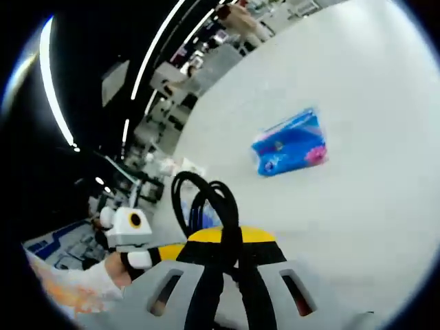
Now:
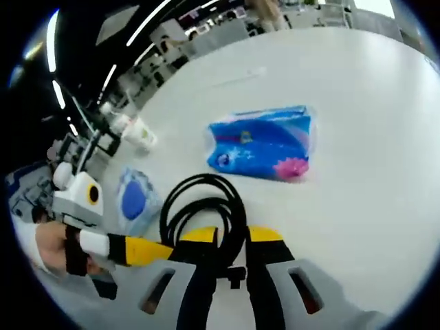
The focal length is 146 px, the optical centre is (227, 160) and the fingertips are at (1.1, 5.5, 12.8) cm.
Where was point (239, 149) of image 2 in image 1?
[277, 155]
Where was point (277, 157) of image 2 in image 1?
[304, 150]
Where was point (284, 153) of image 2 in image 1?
[308, 146]
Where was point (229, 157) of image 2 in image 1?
[272, 163]
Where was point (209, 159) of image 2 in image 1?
[258, 169]
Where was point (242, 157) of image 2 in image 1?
[281, 160]
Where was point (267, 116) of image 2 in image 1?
[288, 125]
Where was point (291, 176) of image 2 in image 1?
[317, 159]
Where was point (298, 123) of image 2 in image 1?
[310, 122]
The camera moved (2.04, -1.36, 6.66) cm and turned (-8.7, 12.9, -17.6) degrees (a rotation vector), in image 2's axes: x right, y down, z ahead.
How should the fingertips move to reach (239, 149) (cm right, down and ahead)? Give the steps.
Same point in image 1: (277, 155)
Lens distortion: small
Corrected for the turn = (277, 155) rotated by (8.7, -12.9, 17.6) degrees = (246, 144)
Parallax in x = 246 - 239 = 7 px, too small to triangulate
Depth by eye ≈ 18.6 cm
Right of the camera = (x - centre x) · depth / focal length = (239 - 227) · 18.6 / 146 = 1.5 cm
Down from the camera = (y - centre y) · depth / focal length = (149 - 160) · 18.6 / 146 = -1.4 cm
From the fingertips = (right, down, depth) - fingertips = (1.5, -1.4, 18.6) - (1.1, 5.5, 12.8) = (0.4, -6.9, 5.8) cm
Between the fingers? no
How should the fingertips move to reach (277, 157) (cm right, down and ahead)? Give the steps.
Same point in image 1: (304, 150)
Lens distortion: too large to triangulate
Depth by eye ≈ 15.3 cm
Right of the camera ≈ 5.4 cm
Down from the camera ≈ -0.4 cm
From the fingertips = (right, down, depth) - fingertips = (5.4, -0.4, 15.3) - (1.1, 5.5, 12.8) = (4.3, -5.9, 2.5) cm
Between the fingers? no
